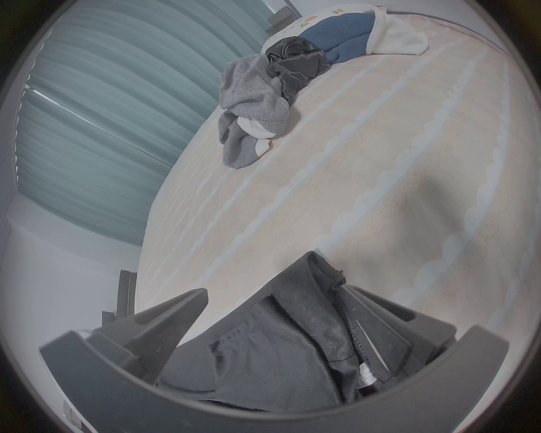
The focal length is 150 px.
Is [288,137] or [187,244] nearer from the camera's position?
[288,137]

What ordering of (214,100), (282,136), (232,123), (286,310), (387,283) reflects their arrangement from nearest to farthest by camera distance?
(387,283), (286,310), (282,136), (232,123), (214,100)

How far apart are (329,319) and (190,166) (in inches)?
26.86

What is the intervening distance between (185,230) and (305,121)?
0.361m

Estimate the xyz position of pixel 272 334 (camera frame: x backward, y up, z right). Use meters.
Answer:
(-0.114, -0.110, 0.002)

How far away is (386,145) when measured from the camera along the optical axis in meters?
0.113

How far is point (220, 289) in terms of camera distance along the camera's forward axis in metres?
0.188

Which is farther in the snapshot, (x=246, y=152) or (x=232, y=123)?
(x=232, y=123)

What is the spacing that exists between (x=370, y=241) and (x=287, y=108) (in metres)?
0.200

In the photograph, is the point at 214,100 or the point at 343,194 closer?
the point at 343,194

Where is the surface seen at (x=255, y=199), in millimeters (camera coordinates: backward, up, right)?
(-204, 25, -20)

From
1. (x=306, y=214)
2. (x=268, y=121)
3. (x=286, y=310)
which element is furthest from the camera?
(x=268, y=121)

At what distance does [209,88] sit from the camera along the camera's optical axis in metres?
0.926

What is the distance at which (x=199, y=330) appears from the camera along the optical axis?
0.618 ft

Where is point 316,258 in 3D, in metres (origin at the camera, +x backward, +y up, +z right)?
(-0.118, -0.036, 0.039)

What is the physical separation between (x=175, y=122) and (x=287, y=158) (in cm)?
142.4

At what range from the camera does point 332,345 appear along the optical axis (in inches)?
3.30

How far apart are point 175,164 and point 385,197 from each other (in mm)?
1345

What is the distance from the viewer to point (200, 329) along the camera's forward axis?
0.187m

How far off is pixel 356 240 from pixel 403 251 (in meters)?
0.038

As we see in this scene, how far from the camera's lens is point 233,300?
0.167 metres

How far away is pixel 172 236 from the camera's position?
41.4 centimetres

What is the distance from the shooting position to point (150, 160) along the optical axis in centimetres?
116.8
